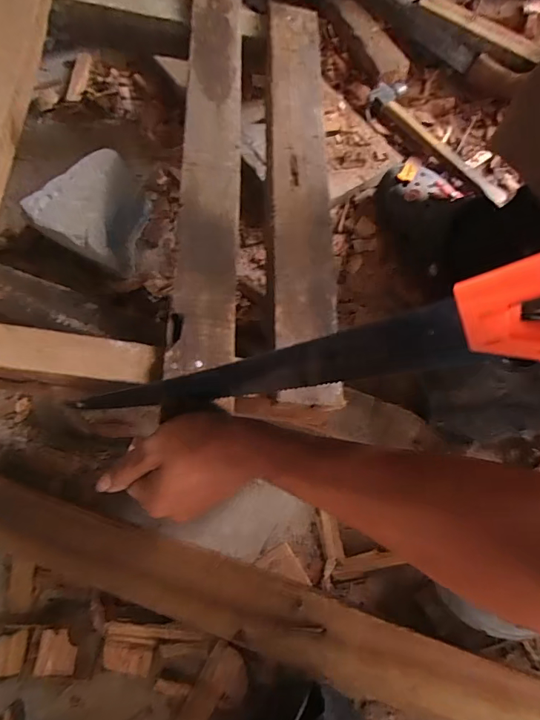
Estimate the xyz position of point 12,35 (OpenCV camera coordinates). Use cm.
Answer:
(-25.4, -32.2, 44.8)

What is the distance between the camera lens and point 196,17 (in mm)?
511

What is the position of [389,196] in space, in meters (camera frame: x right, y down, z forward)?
(0.154, -0.209, 0.548)

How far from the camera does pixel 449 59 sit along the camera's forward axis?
0.673m

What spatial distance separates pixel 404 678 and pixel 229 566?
0.181 meters

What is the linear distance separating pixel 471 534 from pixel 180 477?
0.632 ft

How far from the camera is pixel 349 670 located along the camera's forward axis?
36.9cm

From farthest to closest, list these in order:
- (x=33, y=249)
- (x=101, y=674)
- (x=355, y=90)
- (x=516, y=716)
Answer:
(x=355, y=90)
(x=33, y=249)
(x=101, y=674)
(x=516, y=716)

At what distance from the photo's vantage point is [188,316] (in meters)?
0.377

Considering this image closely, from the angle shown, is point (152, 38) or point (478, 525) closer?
point (478, 525)

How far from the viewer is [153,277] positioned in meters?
0.552

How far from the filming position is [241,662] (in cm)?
40.0

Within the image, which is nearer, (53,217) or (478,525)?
(478,525)

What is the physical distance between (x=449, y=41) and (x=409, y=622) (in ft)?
2.673

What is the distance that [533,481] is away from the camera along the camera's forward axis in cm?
21.6

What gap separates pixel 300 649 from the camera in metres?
0.373

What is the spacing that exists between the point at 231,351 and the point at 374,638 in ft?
0.943

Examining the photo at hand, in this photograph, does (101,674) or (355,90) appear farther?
(355,90)

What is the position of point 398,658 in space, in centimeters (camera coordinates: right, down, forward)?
(11.5, 26.5, 37.4)

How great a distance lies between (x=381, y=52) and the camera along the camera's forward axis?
26.18 inches

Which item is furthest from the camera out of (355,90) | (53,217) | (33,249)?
(355,90)

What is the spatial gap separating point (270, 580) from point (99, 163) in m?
0.501

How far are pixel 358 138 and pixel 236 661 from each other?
2.130 feet
